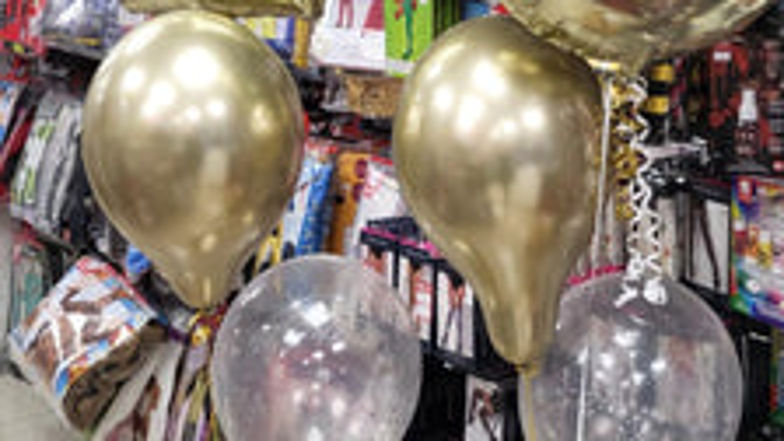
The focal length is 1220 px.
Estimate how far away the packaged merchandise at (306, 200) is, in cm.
266.8
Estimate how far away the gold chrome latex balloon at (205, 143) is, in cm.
92.3
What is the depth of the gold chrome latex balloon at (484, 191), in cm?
80.4
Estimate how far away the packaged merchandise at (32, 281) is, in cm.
395.1
